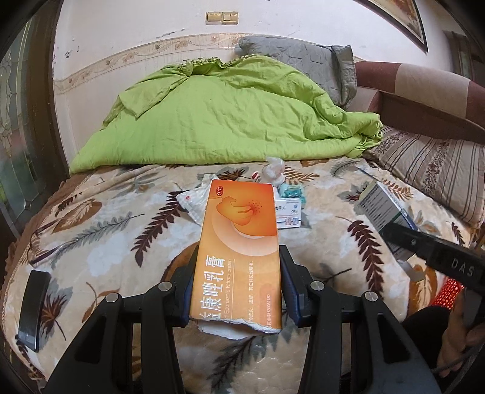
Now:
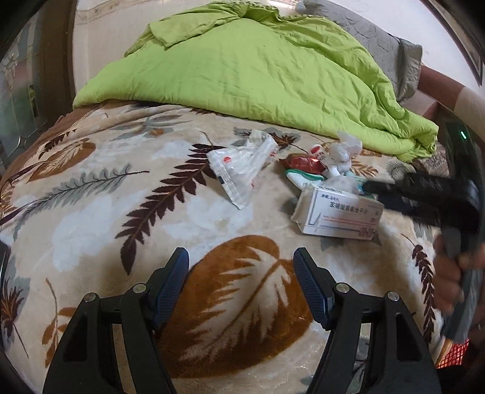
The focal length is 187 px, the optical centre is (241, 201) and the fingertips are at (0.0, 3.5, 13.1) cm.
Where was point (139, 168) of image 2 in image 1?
[137, 213]
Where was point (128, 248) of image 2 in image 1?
[139, 255]
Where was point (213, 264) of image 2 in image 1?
[186, 254]
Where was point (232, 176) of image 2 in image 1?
[192, 207]
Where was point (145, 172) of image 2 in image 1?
[141, 214]
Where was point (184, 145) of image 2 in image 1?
[163, 194]
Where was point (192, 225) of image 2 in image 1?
[173, 238]
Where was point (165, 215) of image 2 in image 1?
[157, 236]
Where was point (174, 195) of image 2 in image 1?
[161, 225]
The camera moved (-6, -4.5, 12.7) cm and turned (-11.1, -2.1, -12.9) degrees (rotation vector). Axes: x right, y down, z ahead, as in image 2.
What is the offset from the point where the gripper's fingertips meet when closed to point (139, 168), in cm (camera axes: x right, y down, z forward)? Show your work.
Match in image 1: (137, 213)
Lens distortion: too large to triangulate
Depth ≈ 21.9 cm
Right of the camera ≈ -13.6 cm
Down from the camera ≈ -4.4 cm
From the fingertips = (right, down, depth) − fingertips = (-13.6, -4.4, 21.9) − (0.0, 3.5, 13.1) = (-13.6, -7.9, 8.8) cm
Between the fingers? no
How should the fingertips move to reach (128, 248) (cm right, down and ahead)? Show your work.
Match in image 1: (139, 255)
Lens distortion: significant, but it mostly cancels in the depth
Without the rotation = (139, 255) rotated by (11.1, 2.1, 12.9) degrees = (145, 195)
Disparity in y = 195 − 248 = -53 px
Pixels from centre = 195 − 201 = -6 px
Depth = (focal length × move down − pixels from centre × move ahead) ÷ disparity = (187 × (-4.5) − (-6) × 12.7) ÷ (-53) = (-841.5 − (-76.2)) ÷ (-53) = -765.3 ÷ (-53) = 14.4 cm
Right of the camera ≈ -10.2 cm
Down from the camera ≈ 4.3 cm
From the fingertips = (right, down, depth) − fingertips = (-10.2, 4.3, 14.4) − (0.0, 3.5, 13.1) = (-10.2, 0.8, 1.3) cm
Between the fingers? no
